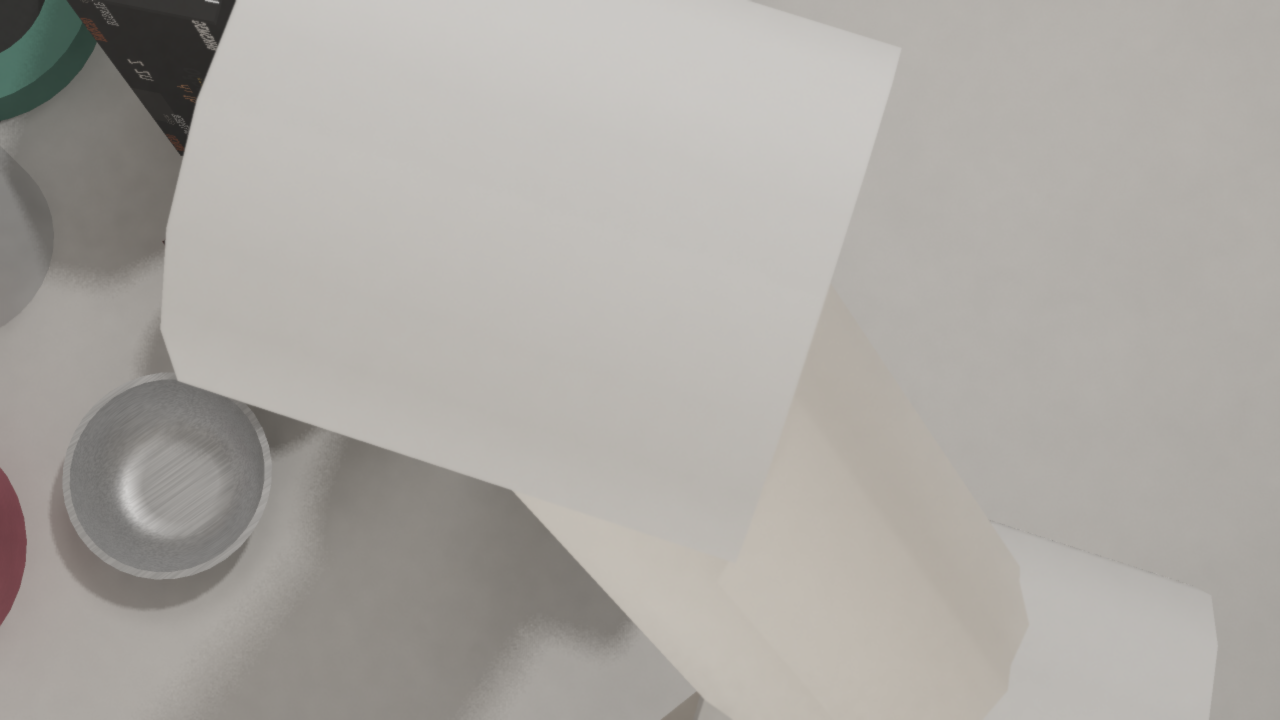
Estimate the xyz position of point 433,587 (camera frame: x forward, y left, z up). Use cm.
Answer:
(84.1, 8.8, -9.6)

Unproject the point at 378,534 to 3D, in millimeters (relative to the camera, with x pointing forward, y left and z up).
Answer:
(845, 111, -74)

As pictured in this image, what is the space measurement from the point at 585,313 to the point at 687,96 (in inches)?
1.70

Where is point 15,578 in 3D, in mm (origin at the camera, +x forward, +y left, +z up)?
(832, 262, -92)

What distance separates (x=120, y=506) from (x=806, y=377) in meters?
0.507

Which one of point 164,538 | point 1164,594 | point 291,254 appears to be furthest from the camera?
point 164,538

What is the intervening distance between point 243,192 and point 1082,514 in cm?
56.6

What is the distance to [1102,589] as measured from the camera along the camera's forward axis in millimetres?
499

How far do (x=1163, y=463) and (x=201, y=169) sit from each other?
588 millimetres

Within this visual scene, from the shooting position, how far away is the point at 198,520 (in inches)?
33.15

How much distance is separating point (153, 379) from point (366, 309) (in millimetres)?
496

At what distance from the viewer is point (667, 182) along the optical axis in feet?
1.147

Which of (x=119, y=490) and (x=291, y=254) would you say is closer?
(x=291, y=254)

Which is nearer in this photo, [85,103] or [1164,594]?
[1164,594]

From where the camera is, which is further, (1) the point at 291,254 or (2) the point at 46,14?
(2) the point at 46,14

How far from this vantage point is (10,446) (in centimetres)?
85.2

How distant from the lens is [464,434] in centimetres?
37.3

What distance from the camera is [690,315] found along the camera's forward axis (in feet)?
1.145

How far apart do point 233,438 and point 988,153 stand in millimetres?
353

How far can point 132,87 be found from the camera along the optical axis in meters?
0.790

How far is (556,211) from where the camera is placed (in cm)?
34.8

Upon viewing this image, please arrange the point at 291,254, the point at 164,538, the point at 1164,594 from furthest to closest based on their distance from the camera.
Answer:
the point at 164,538, the point at 1164,594, the point at 291,254

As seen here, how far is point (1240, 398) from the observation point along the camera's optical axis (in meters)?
0.858
